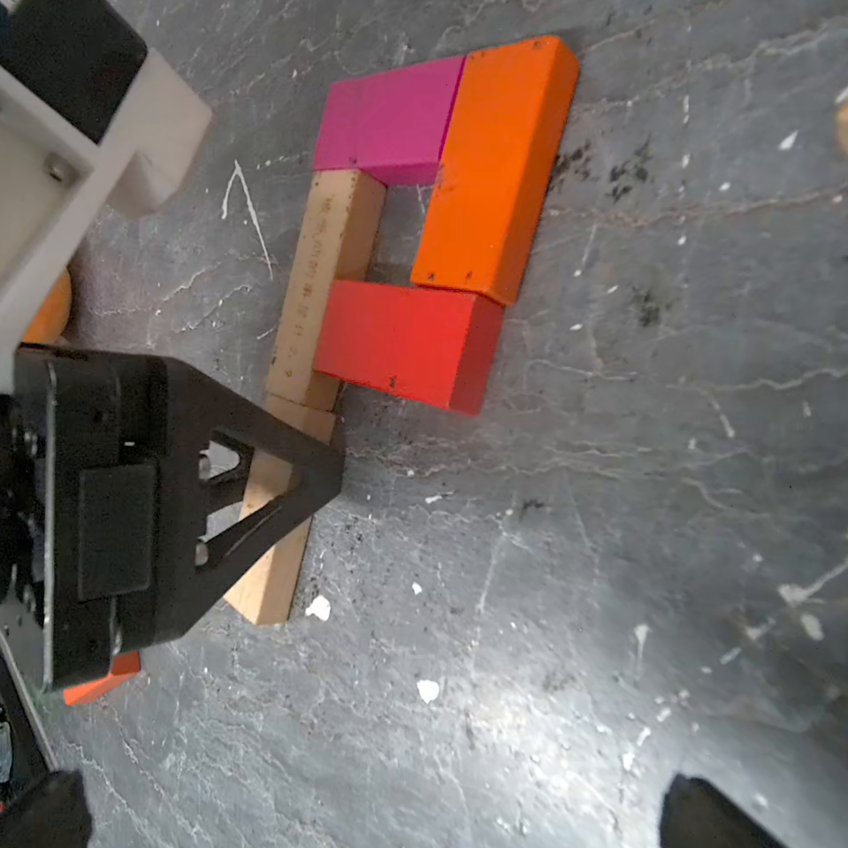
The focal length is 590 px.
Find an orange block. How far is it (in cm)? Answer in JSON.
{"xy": [516, 80], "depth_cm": 15.8}
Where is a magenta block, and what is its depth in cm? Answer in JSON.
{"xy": [387, 114], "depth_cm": 19.2}
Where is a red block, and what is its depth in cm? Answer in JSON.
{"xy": [405, 339], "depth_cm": 17.8}
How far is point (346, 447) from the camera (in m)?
0.21
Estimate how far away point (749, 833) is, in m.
0.08
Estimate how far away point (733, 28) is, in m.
0.14
